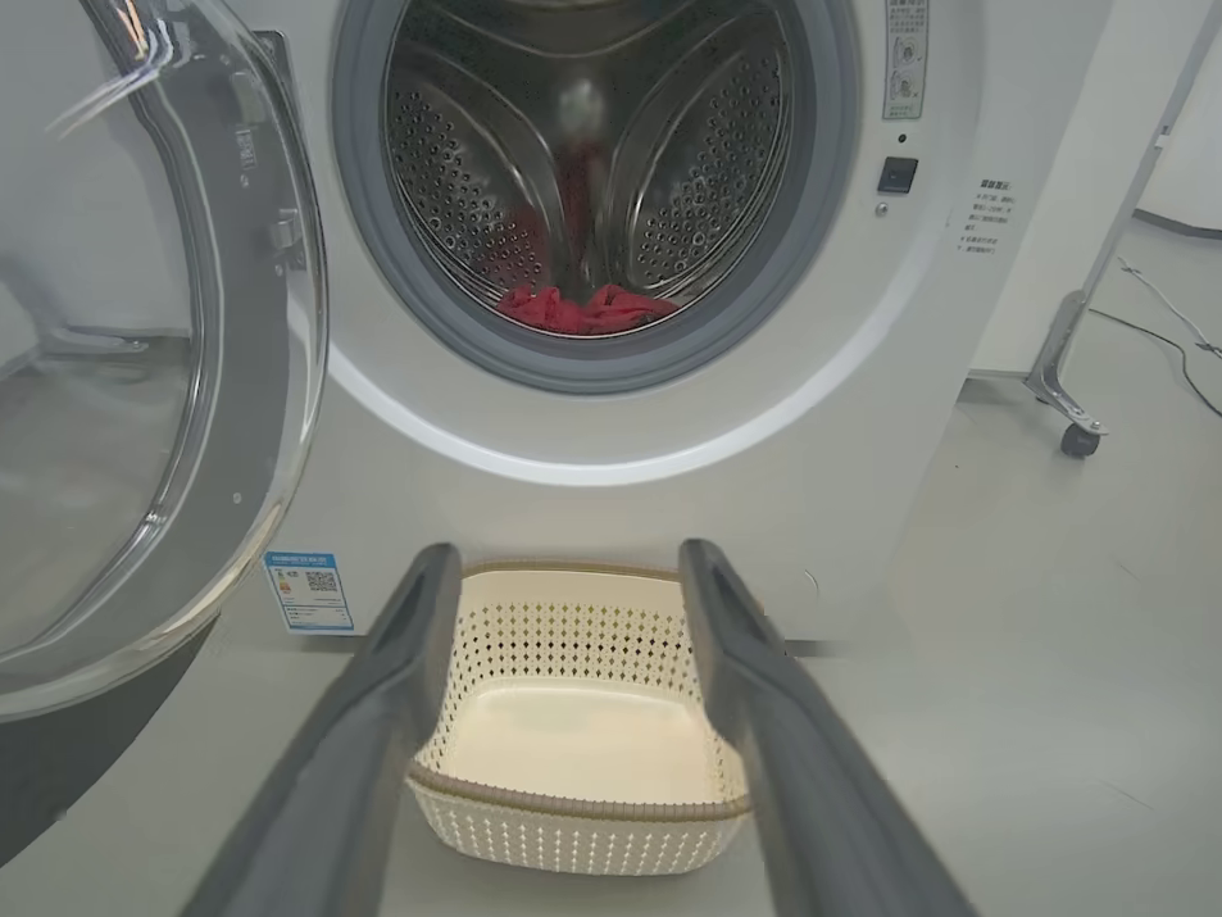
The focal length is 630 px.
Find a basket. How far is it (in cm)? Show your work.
Position in the image: (578, 777)
Edge pixels: (572, 871), (594, 570)
Size in the image = sqrt((594 - 572)^2 + (871 - 570)^2) = 302 px
Actual size ≈ 22.4 cm
Depth = focal length * actual size / size in the image = 630 * 22.4 / 302 = 46.7 cm
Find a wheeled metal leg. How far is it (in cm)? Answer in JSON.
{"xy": [1086, 431], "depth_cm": 99.6}
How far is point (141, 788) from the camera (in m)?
0.444
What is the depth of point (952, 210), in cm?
39.1
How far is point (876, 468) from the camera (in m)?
0.487
